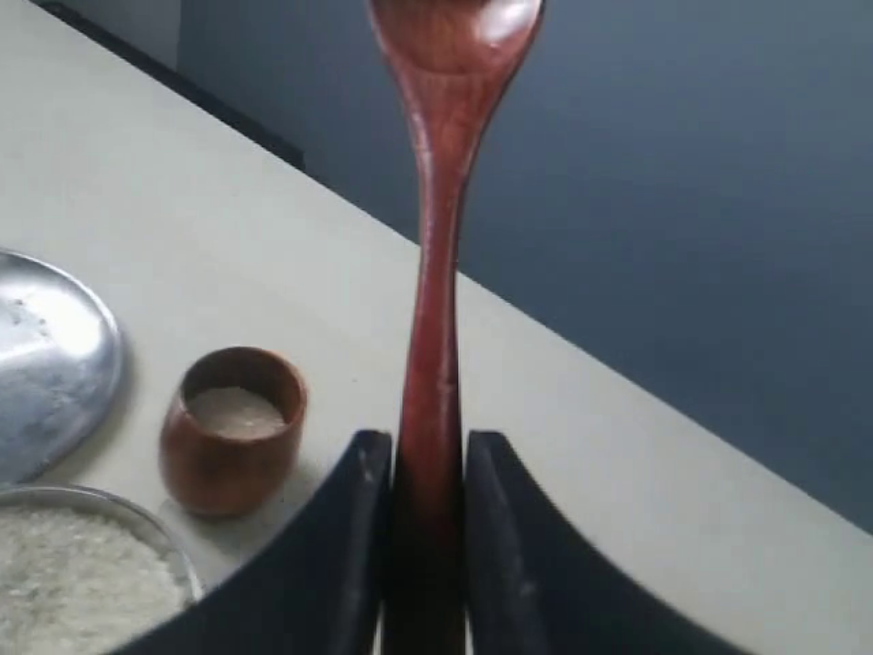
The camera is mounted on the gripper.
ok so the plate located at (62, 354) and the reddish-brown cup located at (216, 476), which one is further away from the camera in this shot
plate

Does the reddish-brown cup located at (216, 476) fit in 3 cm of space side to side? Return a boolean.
false

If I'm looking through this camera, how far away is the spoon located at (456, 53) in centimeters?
13.4

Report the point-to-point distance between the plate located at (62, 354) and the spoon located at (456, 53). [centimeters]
38.1

